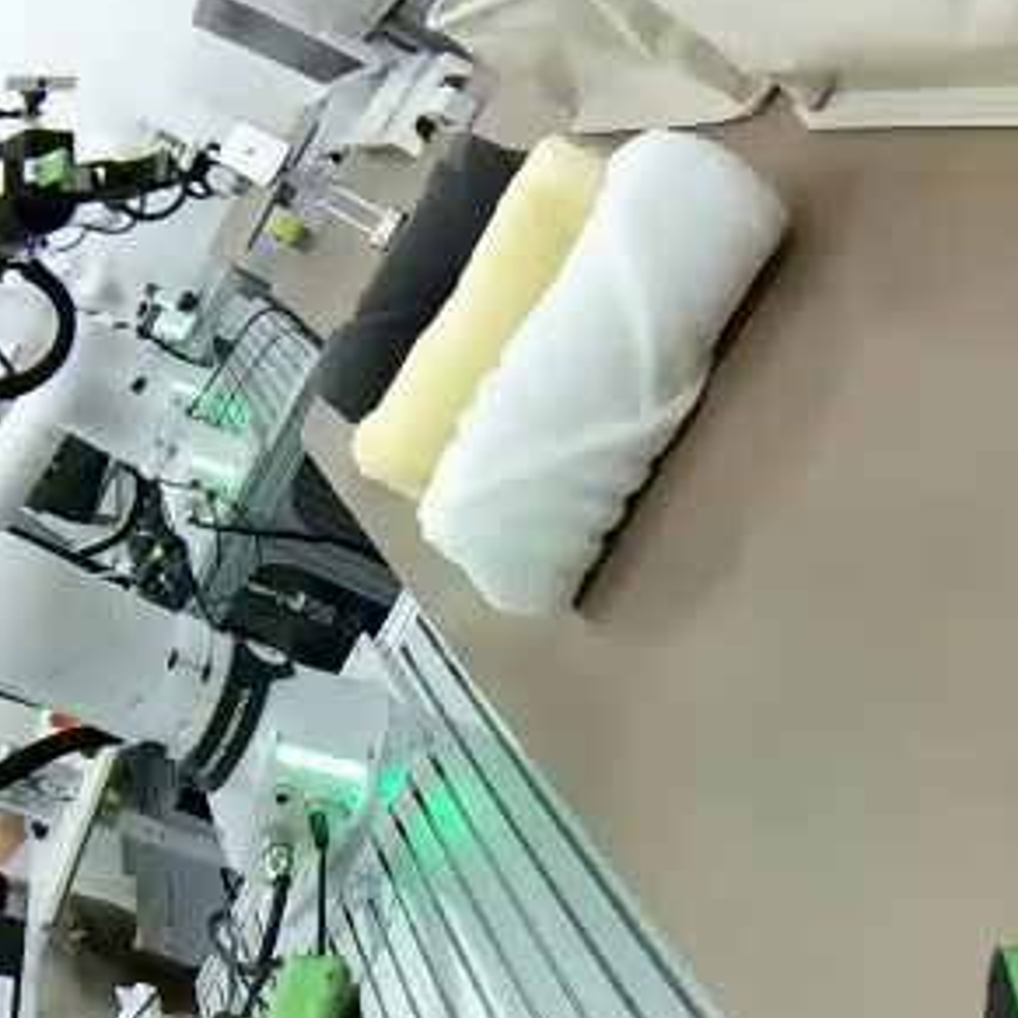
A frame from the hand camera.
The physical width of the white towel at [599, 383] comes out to 7.7 cm.
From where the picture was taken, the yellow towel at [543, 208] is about 62.7 cm away.
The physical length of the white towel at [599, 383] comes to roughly 20.8 cm.
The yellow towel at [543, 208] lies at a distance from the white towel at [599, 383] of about 17.2 cm.
